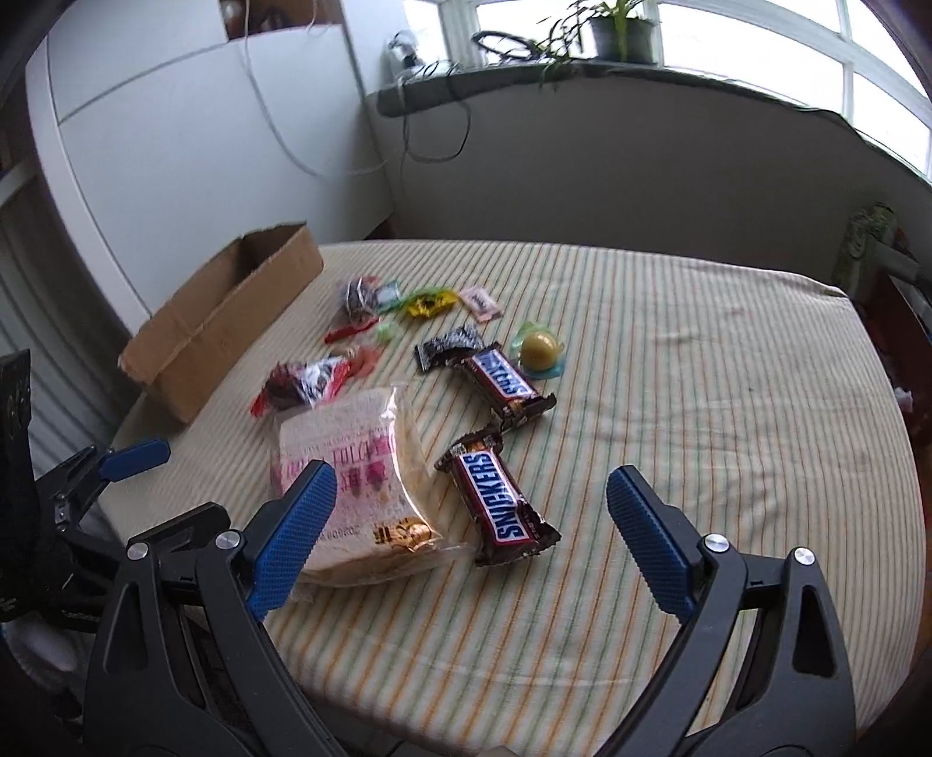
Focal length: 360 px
**Question:** What's the minimum gripper opening that fits around the yellow round sweet at (539, 348)?
1: 2.7 centimeters
2: 9.6 centimeters
3: 5.1 centimeters
4: 1.4 centimeters
**Answer:** 1

**Question:** Give me the depth of the yellow round sweet at (539, 348).
1: 23.6 centimeters
2: 36.8 centimeters
**Answer:** 1

**Question:** how far away is the brown cardboard box at (189, 345) from the yellow round sweet at (539, 348)
1: 29.6 centimeters
2: 59.5 centimeters
3: 119.7 centimeters
**Answer:** 1

